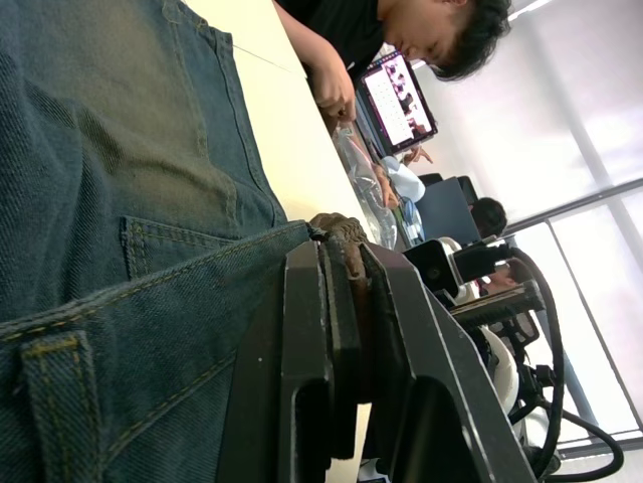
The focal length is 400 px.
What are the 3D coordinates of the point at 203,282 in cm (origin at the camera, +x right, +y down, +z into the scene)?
(-3.0, 1.1, 10.3)

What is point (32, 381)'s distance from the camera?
6.8 cm

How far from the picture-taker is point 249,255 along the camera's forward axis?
121 mm

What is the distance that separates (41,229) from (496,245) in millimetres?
241

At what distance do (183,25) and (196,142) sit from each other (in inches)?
5.71

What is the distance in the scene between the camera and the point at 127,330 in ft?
0.269

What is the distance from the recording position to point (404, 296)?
0.227ft

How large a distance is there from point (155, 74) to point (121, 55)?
0.031 meters

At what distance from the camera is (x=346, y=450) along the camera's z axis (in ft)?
0.217

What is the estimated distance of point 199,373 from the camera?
0.100m

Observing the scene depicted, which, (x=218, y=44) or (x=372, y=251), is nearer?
(x=372, y=251)

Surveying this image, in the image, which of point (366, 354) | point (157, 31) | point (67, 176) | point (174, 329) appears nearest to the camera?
point (366, 354)

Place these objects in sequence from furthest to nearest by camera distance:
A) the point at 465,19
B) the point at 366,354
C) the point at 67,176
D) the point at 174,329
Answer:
1. the point at 465,19
2. the point at 67,176
3. the point at 174,329
4. the point at 366,354

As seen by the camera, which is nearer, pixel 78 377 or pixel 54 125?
pixel 78 377

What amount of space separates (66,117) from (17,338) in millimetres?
150

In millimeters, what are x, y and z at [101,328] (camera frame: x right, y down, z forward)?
(-42, 17, 77)

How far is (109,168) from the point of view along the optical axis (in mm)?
196

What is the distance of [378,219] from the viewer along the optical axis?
88.1 cm

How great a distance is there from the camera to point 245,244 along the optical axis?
4.85 inches

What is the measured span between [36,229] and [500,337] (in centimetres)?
23.2

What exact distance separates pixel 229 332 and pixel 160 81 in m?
0.252

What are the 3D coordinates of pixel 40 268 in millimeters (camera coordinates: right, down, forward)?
(-96, 10, 136)
